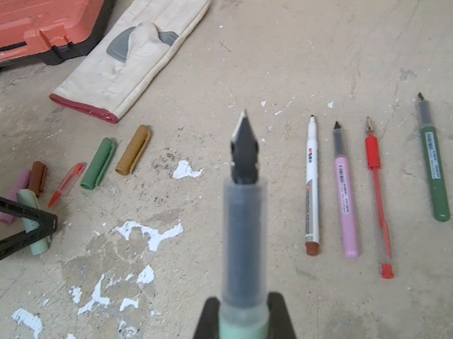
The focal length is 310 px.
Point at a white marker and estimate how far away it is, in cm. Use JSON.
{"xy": [311, 217], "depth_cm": 25.0}
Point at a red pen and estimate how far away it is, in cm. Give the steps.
Pixel: (373, 157)
Edge pixels: (368, 118), (388, 278)
Apparent size = sqrt((388 - 368)^2 + (278 - 118)^2) = 161 px
Actual size ≈ 13.5 cm
Depth = focal length * actual size / apparent size = 310 * 13.5 / 161 = 26.0 cm
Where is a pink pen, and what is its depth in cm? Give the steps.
Pixel: (342, 169)
Edge pixels: (337, 121), (352, 259)
Apparent size = sqrt((352 - 337)^2 + (259 - 121)^2) = 139 px
Actual size ≈ 12.0 cm
Depth = focal length * actual size / apparent size = 310 * 12.0 / 139 = 26.8 cm
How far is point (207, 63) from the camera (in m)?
0.410
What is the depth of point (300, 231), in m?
0.256
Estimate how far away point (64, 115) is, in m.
0.411
